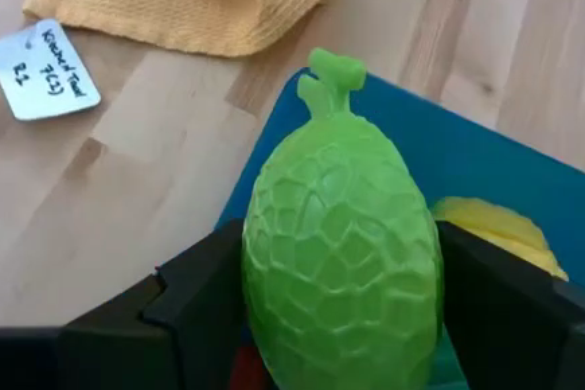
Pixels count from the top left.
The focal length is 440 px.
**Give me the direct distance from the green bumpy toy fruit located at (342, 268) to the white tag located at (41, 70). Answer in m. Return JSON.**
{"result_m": 0.191}

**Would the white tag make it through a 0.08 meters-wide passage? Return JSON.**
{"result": true}

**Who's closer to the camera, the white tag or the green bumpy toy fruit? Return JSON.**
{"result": "green bumpy toy fruit"}

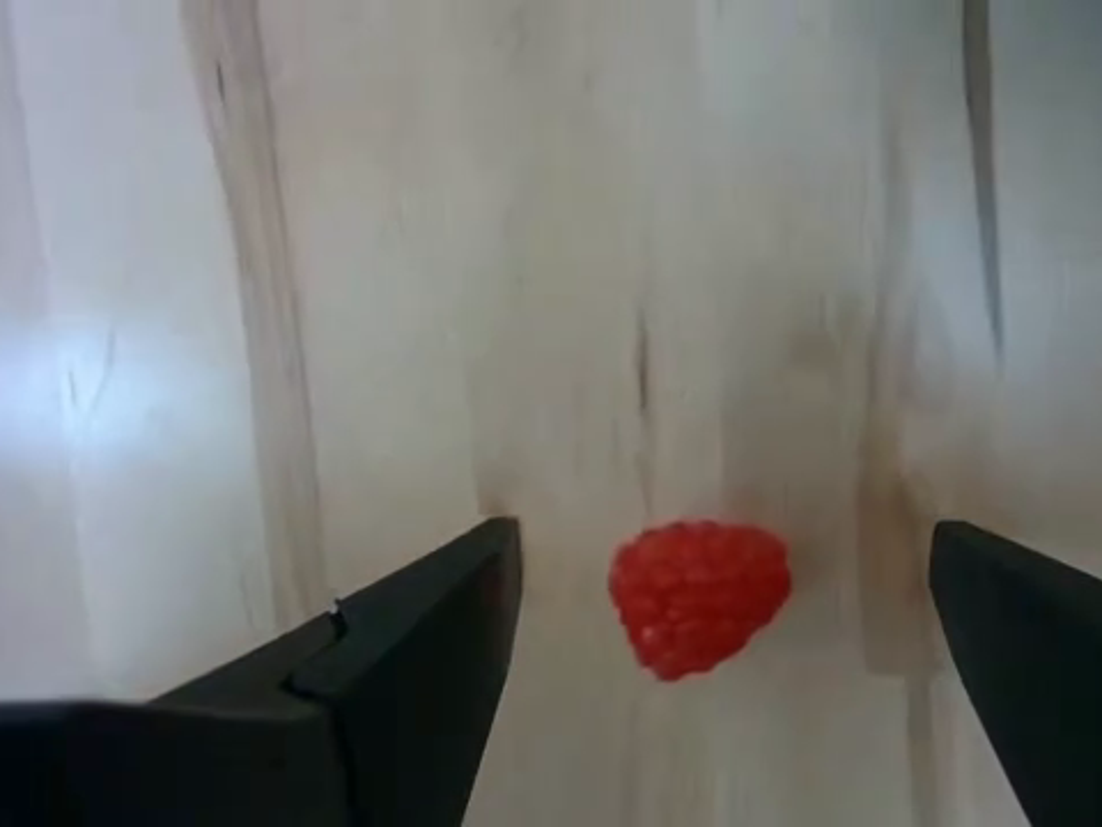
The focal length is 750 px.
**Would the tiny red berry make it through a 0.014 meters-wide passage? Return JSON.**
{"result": false}

